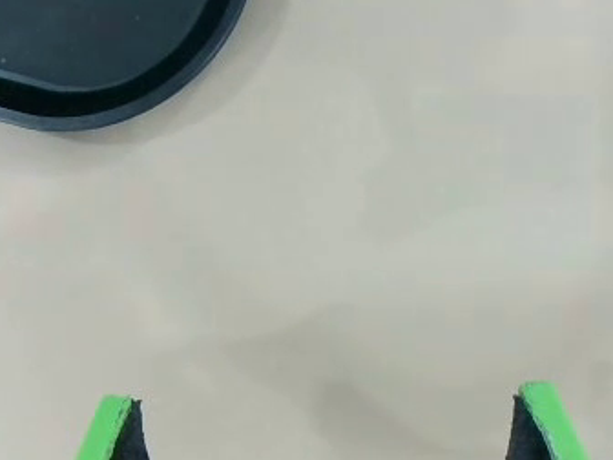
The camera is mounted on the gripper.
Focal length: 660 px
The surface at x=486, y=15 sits eight inches from the camera.
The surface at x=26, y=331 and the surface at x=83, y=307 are one inch apart.
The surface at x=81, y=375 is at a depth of eight inches.
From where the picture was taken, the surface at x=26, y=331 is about eight inches away.
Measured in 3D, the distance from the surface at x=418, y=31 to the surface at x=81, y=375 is six inches.
